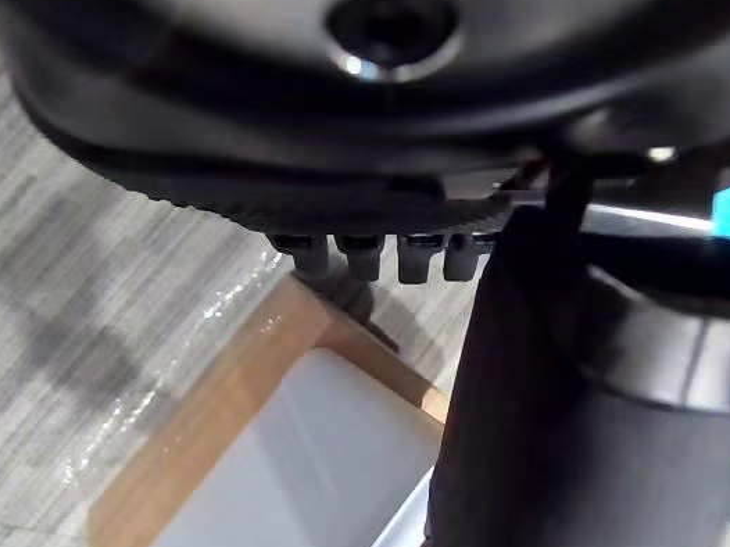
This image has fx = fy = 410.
How far apart are the spot at (382, 426) and the spot at (562, 149) in real space, point to point, in m? Round it.

0.42 m

What's the distance between the spot at (351, 381) and the spot at (214, 329), in m? Round it.

0.34 m

Is the spot at (351, 381) or the spot at (562, 149) the nearer one?

the spot at (562, 149)

What depth does the camera see the spot at (382, 426) at, in m? Round it.

0.43 m

Estimate how far from the lens the spot at (49, 438) is. Report lengths in m. Round it.

0.66 m

Tell me the distance from the viewpoint to the spot at (214, 329). Report lengths in m. Round it.

0.75 m

Is the spot at (221, 240) more distant from the camera than 0.55 m? (yes/no)

yes

